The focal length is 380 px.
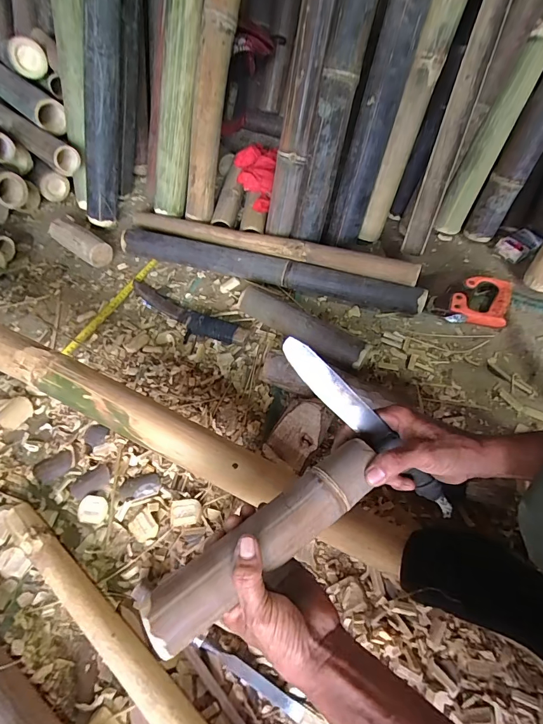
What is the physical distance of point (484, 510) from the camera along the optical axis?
1.802 ft

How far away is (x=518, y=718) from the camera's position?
0.433 m

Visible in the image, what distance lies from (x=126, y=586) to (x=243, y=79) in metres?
1.189

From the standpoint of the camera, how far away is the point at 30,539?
0.507 meters

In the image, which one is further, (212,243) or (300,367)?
(212,243)

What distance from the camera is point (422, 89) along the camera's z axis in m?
0.696

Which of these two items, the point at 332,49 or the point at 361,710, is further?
the point at 332,49

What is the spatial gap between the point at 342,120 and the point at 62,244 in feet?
2.121

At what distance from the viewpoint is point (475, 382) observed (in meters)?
0.673

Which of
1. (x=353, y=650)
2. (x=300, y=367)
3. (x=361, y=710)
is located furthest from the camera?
(x=300, y=367)

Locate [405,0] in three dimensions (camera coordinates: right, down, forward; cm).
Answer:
(20.7, -55.9, 58.3)

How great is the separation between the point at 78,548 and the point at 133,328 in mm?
399

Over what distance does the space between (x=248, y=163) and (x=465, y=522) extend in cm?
86.8

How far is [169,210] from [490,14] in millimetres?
707

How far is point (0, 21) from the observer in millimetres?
1181

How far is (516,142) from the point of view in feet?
2.515

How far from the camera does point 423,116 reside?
29.66 inches

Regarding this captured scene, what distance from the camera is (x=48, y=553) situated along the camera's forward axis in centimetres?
50.0

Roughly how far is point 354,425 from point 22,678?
1.619 ft

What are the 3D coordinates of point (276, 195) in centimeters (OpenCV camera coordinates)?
(1.0, -34.9, 79.1)

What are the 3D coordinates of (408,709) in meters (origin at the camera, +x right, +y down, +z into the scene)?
(0.105, 0.265, 0.288)

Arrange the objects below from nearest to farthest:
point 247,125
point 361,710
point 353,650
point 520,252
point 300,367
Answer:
1. point 361,710
2. point 353,650
3. point 300,367
4. point 520,252
5. point 247,125
